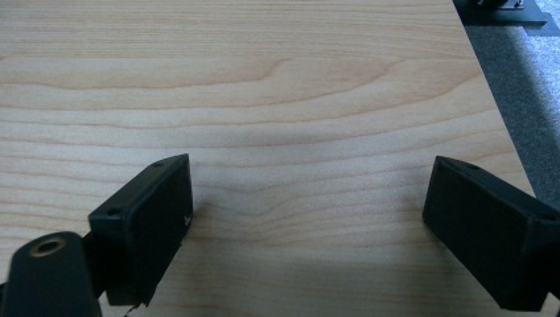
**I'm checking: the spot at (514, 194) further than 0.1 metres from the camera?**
Nope

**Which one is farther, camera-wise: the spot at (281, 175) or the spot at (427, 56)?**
The spot at (427, 56)

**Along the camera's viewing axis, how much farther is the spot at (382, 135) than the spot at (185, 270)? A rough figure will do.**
0.03 metres

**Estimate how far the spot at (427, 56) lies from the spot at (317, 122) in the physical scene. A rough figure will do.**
0.08 metres

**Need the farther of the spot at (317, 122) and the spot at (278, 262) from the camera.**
The spot at (317, 122)

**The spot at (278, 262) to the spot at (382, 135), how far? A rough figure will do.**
0.08 metres

